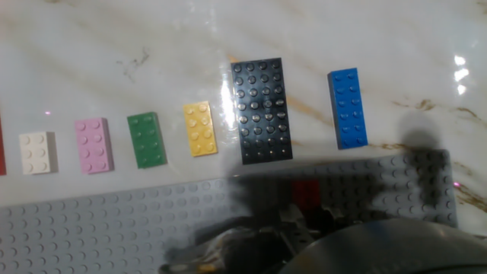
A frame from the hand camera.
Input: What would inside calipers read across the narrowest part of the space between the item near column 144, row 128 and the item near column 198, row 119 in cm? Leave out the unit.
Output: 1.5
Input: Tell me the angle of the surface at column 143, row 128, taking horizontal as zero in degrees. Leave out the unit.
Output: 4
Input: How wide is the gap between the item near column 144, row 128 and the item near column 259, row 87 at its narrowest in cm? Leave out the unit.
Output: 4.6
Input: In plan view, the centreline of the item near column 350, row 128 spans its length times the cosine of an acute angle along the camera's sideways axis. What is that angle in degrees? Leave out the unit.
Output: 81
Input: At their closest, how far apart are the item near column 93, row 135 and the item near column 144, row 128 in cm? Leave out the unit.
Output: 1.2
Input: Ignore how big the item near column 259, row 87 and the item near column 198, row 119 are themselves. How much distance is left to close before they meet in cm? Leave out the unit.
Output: 1.5
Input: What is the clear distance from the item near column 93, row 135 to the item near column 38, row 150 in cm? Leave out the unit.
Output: 1.5
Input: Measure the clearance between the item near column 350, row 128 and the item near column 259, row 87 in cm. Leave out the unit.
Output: 2.6
